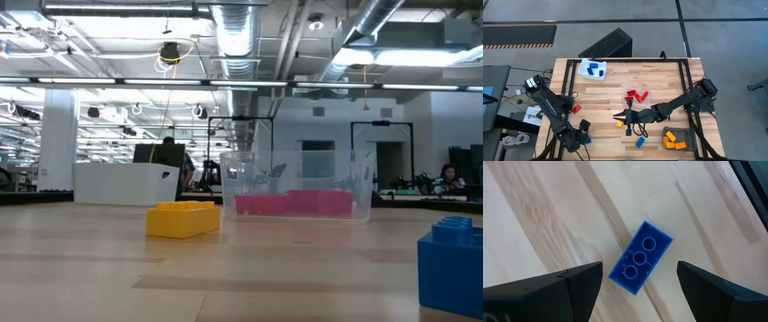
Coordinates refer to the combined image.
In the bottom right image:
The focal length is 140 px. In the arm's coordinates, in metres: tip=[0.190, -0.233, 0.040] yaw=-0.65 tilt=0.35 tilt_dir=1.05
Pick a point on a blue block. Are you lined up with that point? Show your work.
Blue block: at (641, 257)
Going straight down, the gripper lands at: (639, 263)
Error right in the picture ≈ 0.002 m
Error up in the picture ≈ 0.005 m
Picture right, in the arm's axes = (cos(yaw), sin(yaw)) = (cos(-0.65), sin(-0.65)) = (0.796, -0.605)
Picture up, in the arm's axes = (-sin(yaw), cos(yaw)) = (0.605, 0.796)
Move = error right · picture right + error up · picture up = 0.002 · (0.796, -0.605) + 0.005 · (0.605, 0.796) = (0.005, 0.003) m
New position = tip + move = (0.190, -0.233) + (0.005, 0.003) = (0.195, -0.230) m
Length of the move = √(0.005² + 0.003²) = 0.006 m
Lined up (within 0.02 m)? 0.006 < 0.02, so yes
